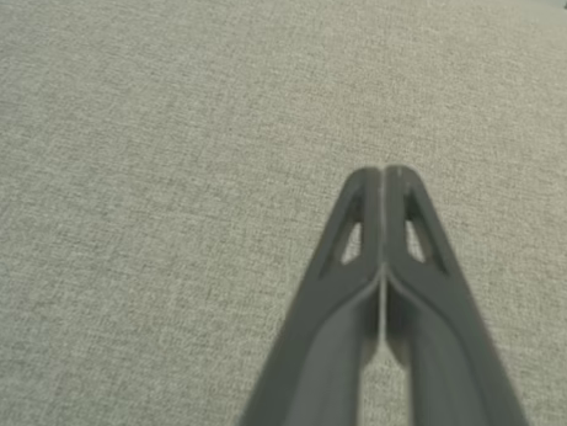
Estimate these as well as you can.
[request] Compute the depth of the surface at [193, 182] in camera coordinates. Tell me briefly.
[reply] Estimated at 22.2 centimetres.
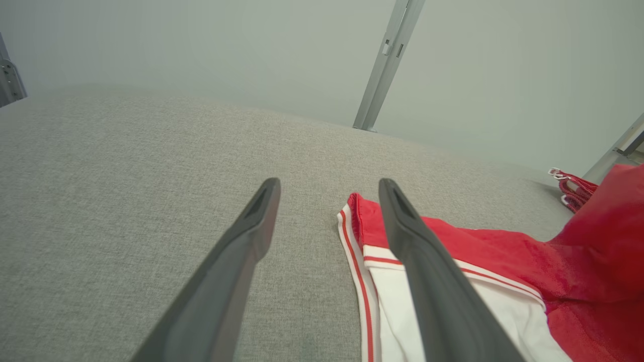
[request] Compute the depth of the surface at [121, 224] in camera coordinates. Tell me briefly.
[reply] Estimated at 17.9 centimetres.
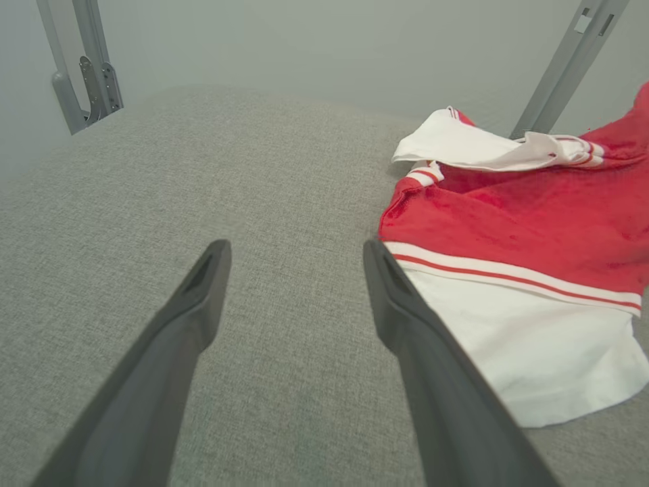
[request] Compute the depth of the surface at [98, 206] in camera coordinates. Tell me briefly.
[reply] Estimated at 21.1 centimetres.
